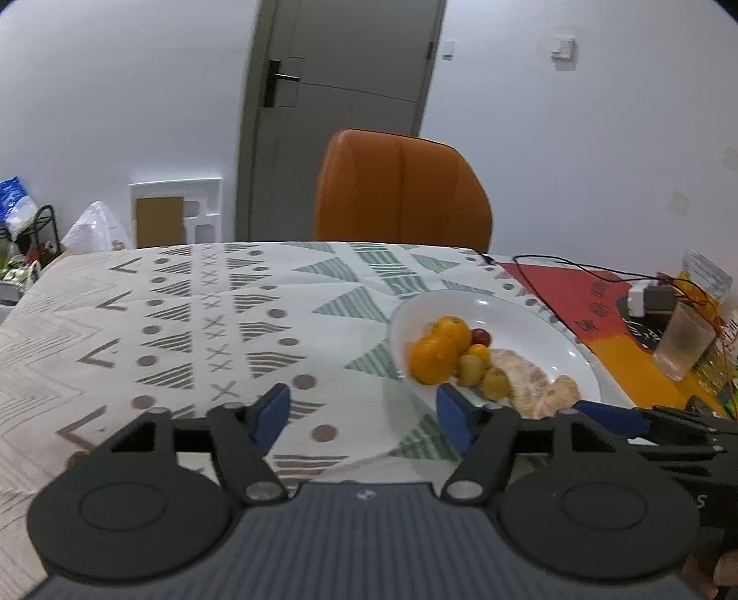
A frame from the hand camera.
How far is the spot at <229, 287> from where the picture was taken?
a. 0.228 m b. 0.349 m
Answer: b
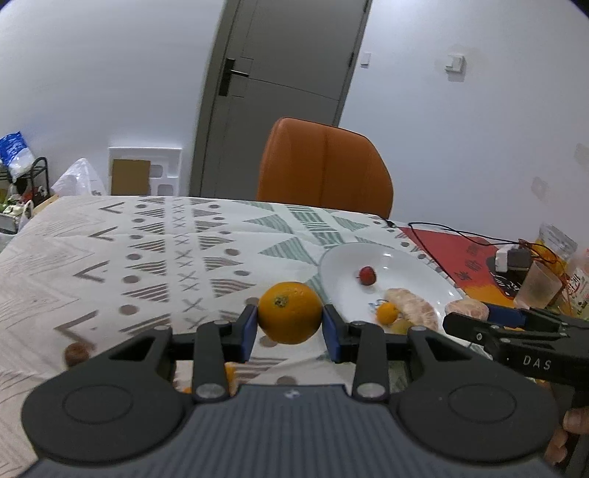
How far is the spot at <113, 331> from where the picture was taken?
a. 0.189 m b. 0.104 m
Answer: a
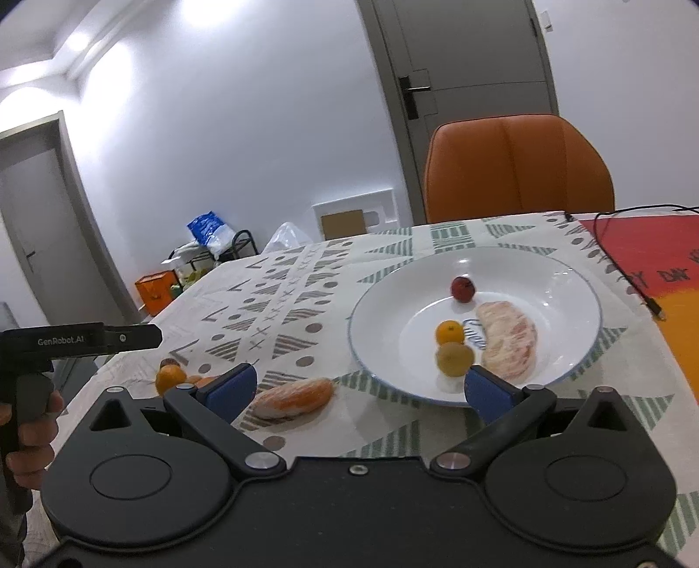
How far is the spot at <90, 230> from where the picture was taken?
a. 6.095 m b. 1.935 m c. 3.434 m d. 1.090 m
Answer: b
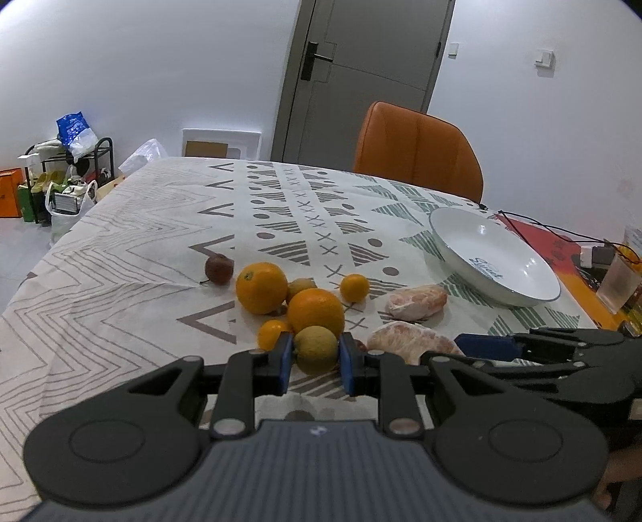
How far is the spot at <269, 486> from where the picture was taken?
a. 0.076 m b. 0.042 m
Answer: b
